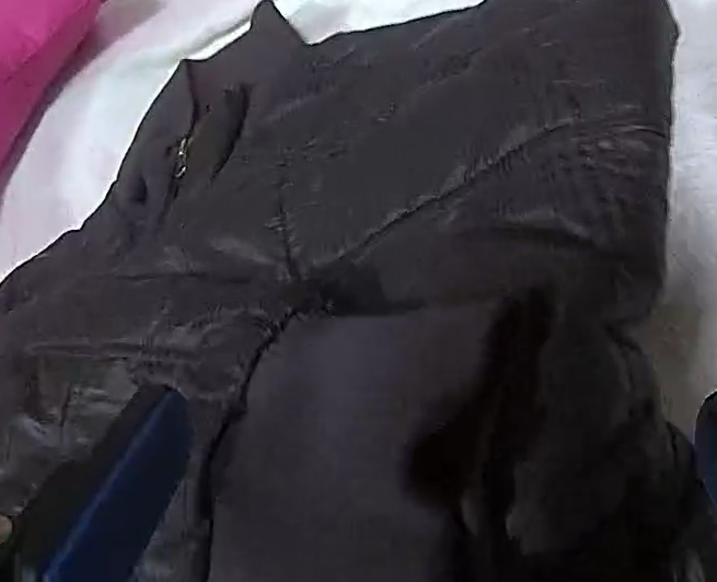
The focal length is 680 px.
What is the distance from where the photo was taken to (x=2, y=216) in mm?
592

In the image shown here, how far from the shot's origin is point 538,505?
13.3 centimetres

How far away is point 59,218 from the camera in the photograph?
54.7cm

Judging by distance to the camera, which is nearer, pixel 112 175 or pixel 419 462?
pixel 419 462

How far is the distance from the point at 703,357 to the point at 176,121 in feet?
1.225

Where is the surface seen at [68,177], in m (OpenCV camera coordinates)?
(-0.254, -0.091, 0.543)

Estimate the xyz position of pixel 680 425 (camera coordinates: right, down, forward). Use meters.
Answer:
(0.084, 0.038, 0.163)

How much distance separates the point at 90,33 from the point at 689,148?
1.865 ft

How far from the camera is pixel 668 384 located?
170mm

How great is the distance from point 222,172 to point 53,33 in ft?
0.920

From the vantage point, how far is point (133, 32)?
1.828 feet

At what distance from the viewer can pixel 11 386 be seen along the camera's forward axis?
30.7cm

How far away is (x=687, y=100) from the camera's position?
205 mm

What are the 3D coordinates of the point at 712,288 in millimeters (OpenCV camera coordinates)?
(100, 1, 173)

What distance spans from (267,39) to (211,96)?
0.178ft

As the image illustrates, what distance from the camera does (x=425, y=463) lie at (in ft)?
0.465

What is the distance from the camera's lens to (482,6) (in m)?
0.276

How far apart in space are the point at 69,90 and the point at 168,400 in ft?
1.745

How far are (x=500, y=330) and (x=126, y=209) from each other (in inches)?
13.97
